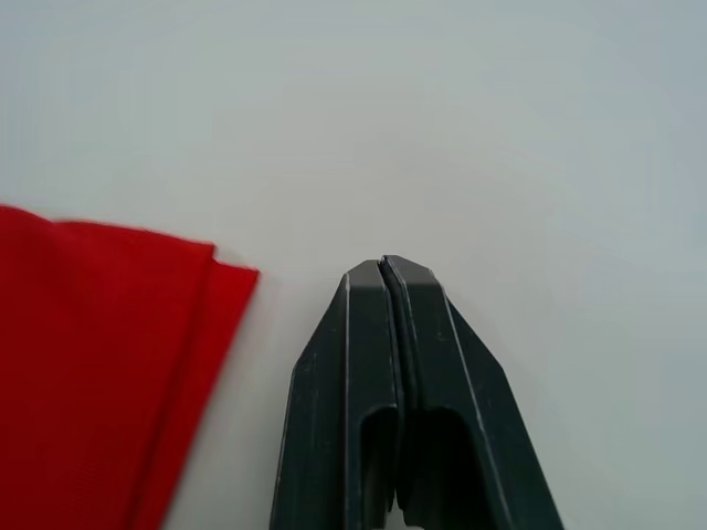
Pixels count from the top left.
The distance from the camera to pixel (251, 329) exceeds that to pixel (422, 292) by 2.4 cm.
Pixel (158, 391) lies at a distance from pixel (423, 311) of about 5.5 cm.
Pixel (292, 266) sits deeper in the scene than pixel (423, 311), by 3.5 cm.
